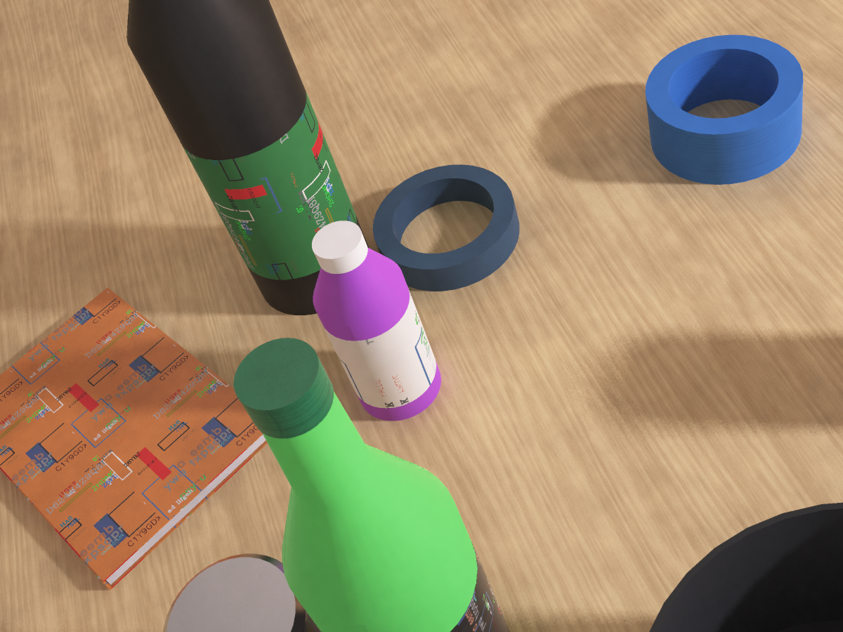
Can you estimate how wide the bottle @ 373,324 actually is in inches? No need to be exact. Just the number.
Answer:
2
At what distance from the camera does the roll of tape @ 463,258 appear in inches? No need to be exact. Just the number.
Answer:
30
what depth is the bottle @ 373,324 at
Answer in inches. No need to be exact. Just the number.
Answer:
26
